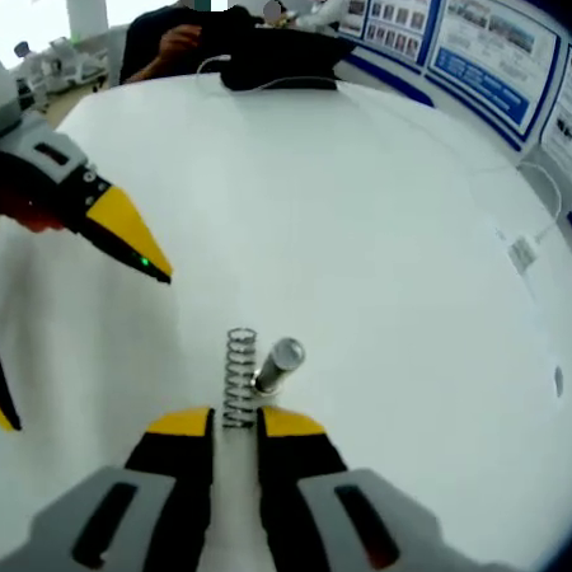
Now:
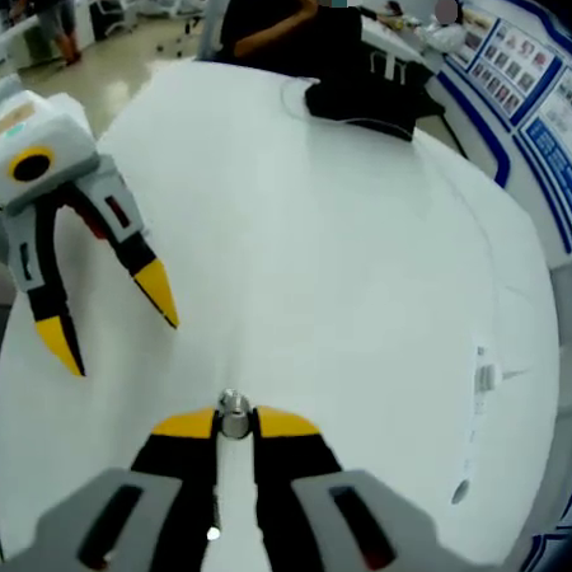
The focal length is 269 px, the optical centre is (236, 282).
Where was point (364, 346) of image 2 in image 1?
[396, 261]
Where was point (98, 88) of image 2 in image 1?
hidden
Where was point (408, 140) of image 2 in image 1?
[333, 88]
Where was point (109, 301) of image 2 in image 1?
[59, 316]
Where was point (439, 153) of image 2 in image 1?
[367, 91]
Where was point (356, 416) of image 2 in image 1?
[432, 343]
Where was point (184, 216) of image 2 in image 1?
[129, 198]
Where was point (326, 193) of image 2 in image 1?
[275, 139]
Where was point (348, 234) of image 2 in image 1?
[317, 164]
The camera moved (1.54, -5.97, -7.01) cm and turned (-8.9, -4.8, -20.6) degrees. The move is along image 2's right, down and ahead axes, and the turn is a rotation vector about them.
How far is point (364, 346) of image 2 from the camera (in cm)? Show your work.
Same point in image 1: (396, 261)
Lens distortion: too large to triangulate
Estimated depth: about 24.1 cm
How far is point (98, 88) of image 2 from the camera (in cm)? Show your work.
Same point in image 1: hidden, so can't triangulate
Estimated depth: about 148.1 cm
